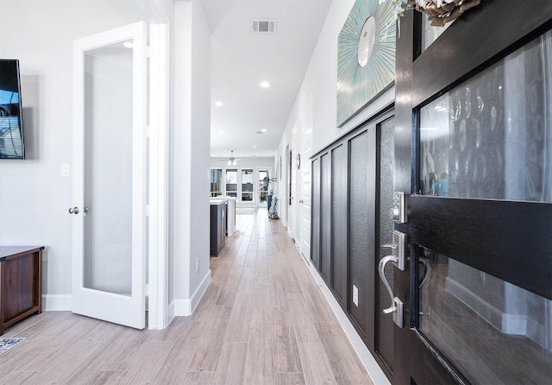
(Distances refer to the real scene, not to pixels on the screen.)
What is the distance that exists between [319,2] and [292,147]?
3218 mm

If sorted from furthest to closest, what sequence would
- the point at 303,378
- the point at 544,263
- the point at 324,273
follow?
the point at 324,273
the point at 303,378
the point at 544,263

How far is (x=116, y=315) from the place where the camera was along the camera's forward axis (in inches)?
76.5

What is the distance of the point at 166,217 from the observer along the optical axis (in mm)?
1939

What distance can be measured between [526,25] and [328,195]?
2.12 metres

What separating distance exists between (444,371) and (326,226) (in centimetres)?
197

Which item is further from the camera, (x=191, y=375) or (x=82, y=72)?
(x=82, y=72)

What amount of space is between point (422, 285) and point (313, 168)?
8.49ft

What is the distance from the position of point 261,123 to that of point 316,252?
4.91m

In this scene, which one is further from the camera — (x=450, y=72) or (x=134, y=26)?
(x=134, y=26)

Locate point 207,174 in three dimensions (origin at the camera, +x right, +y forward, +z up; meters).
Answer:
(-0.78, 2.85, 0.20)

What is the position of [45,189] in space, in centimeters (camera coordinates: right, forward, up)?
(-205, 221, 3)

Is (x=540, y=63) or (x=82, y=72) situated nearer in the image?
(x=540, y=63)

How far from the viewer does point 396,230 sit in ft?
2.53

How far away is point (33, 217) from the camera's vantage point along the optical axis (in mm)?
2203

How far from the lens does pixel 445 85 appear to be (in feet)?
1.88

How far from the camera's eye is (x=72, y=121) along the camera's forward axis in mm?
2107

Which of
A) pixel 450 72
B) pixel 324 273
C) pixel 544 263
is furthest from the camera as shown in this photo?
pixel 324 273

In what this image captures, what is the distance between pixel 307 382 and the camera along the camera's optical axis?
1378mm

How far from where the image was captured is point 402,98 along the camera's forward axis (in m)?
0.77

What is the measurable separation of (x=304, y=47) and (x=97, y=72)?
2.33 m

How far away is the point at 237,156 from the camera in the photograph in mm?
13938

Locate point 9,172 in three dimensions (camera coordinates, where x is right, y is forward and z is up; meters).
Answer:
(-2.34, 2.19, 0.18)
